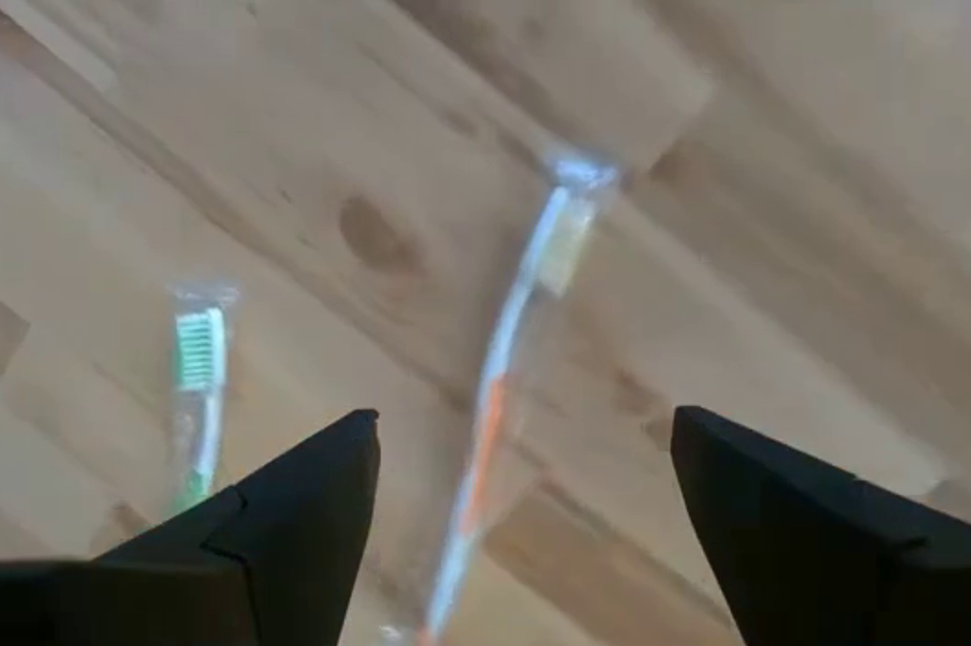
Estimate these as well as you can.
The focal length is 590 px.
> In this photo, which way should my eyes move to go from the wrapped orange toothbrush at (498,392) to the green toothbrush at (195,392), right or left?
left
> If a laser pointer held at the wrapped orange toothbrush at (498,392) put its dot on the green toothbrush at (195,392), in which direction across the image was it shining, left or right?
left
